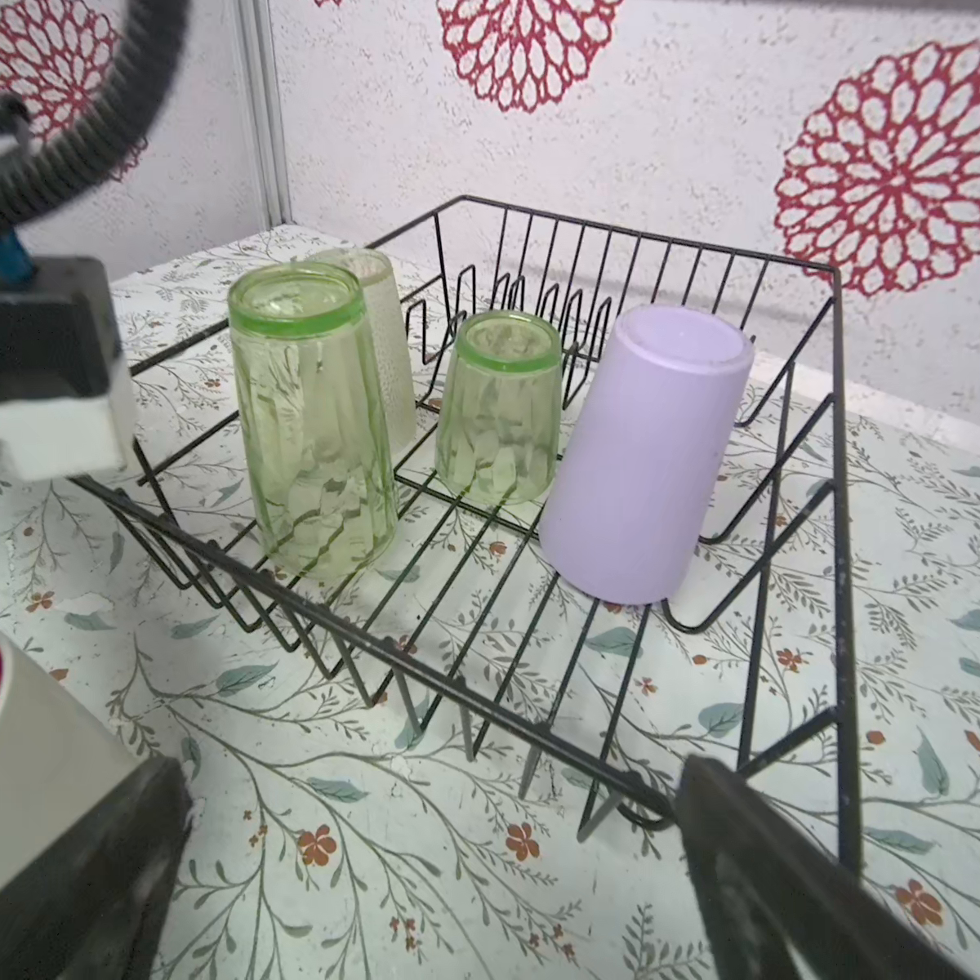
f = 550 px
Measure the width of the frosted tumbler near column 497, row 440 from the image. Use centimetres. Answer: About 7.1 centimetres across.
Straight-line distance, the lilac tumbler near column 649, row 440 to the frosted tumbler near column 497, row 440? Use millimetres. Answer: approx 99 millimetres
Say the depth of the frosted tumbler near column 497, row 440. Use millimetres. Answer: I'd estimate 325 millimetres.
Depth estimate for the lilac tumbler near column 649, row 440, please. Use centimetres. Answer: 24.5 centimetres, roughly.
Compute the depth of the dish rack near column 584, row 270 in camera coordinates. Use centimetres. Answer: Approximately 62.7 centimetres.
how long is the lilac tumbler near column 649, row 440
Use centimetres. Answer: Around 14.4 centimetres, longest side.
